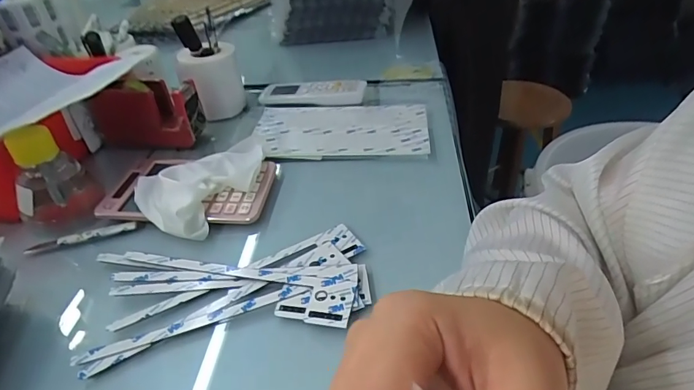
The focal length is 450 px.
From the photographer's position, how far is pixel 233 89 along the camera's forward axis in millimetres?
674

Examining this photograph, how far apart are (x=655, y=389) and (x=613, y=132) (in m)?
0.824

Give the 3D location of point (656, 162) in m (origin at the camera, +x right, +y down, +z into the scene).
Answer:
(0.186, -0.020, 0.268)

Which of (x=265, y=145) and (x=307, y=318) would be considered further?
(x=265, y=145)

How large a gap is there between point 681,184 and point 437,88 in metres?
0.457

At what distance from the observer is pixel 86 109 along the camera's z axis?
58.7cm

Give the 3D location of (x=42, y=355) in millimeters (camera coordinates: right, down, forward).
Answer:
(-240, 126, 351)

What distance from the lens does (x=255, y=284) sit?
1.288ft

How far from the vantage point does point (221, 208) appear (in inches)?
18.42

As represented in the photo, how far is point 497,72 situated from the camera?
1187 millimetres

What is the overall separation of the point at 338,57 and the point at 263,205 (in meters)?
0.579

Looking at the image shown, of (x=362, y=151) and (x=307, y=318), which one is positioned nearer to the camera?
(x=307, y=318)

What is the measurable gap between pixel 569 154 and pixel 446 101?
411 mm

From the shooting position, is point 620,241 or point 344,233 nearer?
point 620,241

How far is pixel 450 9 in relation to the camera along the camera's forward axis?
933mm

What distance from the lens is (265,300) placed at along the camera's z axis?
378 mm

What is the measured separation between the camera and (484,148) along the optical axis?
4.333 ft

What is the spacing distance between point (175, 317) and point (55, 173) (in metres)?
0.228

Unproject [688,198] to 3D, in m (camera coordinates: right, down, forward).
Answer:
(0.191, 0.002, 0.250)

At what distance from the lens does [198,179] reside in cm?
48.0

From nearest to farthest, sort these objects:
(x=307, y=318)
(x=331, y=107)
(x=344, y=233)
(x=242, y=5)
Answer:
(x=307, y=318)
(x=344, y=233)
(x=331, y=107)
(x=242, y=5)

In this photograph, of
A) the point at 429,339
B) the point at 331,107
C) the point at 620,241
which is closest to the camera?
the point at 429,339
